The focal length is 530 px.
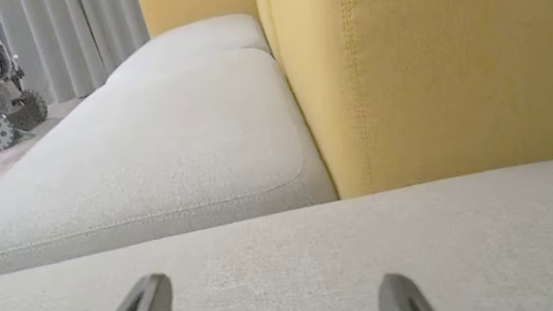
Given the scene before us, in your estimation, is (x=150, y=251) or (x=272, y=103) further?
(x=272, y=103)

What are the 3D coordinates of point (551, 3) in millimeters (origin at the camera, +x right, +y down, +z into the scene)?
(267, -145, 547)

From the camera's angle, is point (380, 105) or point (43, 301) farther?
point (380, 105)

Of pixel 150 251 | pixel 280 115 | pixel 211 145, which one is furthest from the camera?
pixel 280 115

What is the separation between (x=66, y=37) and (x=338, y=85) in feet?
11.33

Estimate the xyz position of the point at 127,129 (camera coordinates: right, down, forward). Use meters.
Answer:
(-0.260, -0.043, 0.946)

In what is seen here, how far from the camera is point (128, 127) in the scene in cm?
96.3

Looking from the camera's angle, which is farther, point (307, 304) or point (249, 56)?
point (249, 56)

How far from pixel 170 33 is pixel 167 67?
40.62 inches

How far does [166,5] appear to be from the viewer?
283.3 centimetres

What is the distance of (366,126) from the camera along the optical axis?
59.9 centimetres

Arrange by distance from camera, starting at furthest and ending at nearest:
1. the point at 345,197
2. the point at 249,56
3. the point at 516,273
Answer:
the point at 249,56 > the point at 345,197 > the point at 516,273

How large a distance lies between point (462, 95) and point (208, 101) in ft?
1.83

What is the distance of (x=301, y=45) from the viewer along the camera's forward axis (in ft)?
2.66

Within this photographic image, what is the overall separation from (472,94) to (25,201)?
0.59m

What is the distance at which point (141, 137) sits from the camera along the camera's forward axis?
2.858 ft

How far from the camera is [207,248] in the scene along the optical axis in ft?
1.44

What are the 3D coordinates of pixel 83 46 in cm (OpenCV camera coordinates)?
(-128.6, -71.2, 368.8)

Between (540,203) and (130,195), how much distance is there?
48.3 cm

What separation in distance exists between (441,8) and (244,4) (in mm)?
2351

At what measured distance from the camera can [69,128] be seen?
1095mm

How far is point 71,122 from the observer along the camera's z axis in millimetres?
1172

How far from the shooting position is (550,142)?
0.60 metres
